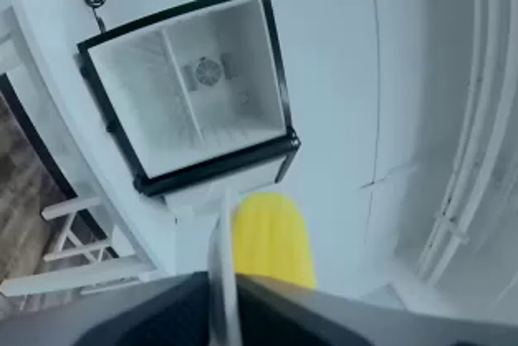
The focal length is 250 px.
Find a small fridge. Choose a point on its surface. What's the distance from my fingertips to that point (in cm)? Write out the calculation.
Where the fingertips would meet: pixel (240, 267), depth ~ 11.0 cm
Small fridge: pixel (222, 121), depth ~ 85.6 cm
Forward = object depth - fingertip depth = 85.6 - 11.0 = 74.6 cm
Right of the fingertips ~ -1.2 cm
Down from the fingertips ~ -16.0 cm
Straight-line distance = sqrt(forward**2 + right**2 + down**2) = sqrt(74.6**2 + (-1.2)**2 + (-16.0)**2) = 76.3 cm
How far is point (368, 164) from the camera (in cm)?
176.3
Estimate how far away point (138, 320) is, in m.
0.065
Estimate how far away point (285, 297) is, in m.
0.082
